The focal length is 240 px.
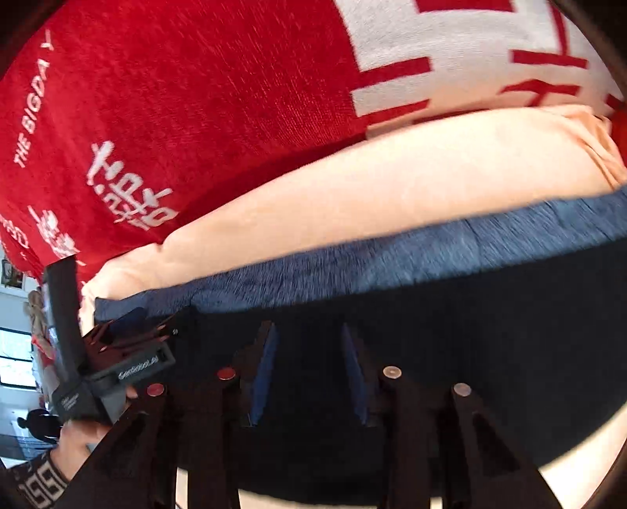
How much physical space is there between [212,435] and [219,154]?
0.18m

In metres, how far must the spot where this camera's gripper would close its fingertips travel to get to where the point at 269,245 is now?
0.09

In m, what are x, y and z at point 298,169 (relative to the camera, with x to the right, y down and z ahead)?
(-0.007, -0.083, 0.192)

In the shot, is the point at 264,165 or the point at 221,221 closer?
the point at 264,165

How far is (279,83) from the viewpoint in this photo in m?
0.12

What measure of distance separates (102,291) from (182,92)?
51.6cm

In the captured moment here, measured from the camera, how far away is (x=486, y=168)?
0.413 ft

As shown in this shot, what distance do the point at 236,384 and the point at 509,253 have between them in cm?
14.7

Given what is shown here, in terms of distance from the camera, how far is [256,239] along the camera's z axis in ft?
0.68

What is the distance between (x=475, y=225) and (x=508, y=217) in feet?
0.08

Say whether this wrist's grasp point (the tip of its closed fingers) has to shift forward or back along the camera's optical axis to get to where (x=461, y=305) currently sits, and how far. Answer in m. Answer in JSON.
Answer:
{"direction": "back", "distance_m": 0.023}

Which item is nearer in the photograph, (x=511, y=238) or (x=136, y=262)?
(x=511, y=238)

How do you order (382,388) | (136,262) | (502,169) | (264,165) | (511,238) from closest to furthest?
(382,388) < (511,238) < (502,169) < (264,165) < (136,262)

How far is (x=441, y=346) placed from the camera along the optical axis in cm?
10.2

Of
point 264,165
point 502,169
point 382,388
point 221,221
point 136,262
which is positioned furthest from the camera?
point 136,262

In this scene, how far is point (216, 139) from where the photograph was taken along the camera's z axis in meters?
0.15

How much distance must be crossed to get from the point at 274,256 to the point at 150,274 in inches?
10.20

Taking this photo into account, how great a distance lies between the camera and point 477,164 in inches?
5.08

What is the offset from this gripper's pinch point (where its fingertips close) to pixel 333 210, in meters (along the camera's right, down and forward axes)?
(0.018, -0.079, 0.047)

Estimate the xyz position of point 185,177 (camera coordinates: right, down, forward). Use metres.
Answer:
(-0.111, -0.081, 0.189)

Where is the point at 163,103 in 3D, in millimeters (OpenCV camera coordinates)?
(-104, -118, 121)

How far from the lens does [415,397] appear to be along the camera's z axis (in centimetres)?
6.4

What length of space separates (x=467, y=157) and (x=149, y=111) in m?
0.24

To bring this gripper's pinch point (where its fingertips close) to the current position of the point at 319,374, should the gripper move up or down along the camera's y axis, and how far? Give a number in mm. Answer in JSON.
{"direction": "down", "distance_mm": 22}

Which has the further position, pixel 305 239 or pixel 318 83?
pixel 305 239

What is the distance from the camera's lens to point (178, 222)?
10.36 inches

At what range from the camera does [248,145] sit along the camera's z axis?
16.2 centimetres
